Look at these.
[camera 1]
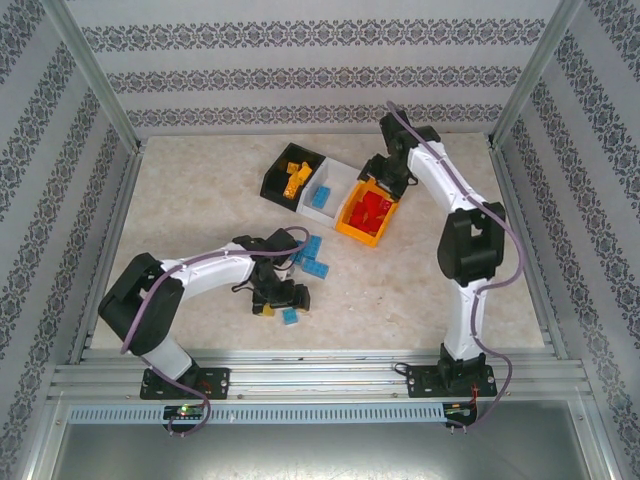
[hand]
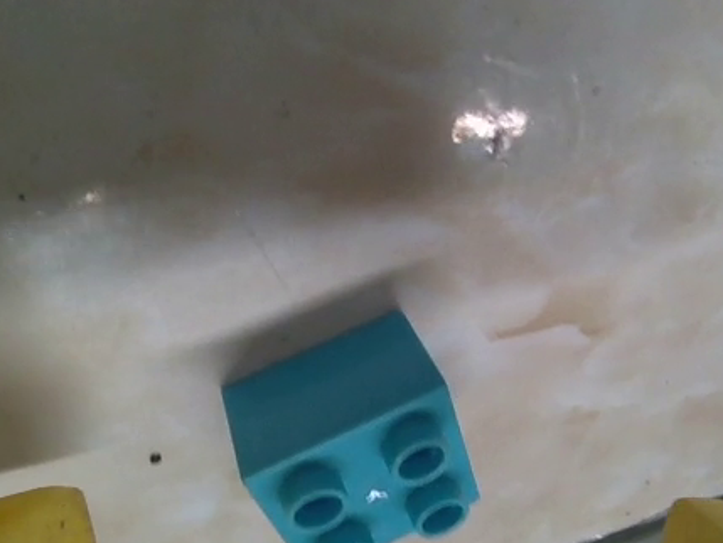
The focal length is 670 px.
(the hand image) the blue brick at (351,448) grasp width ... 3.1 centimetres.
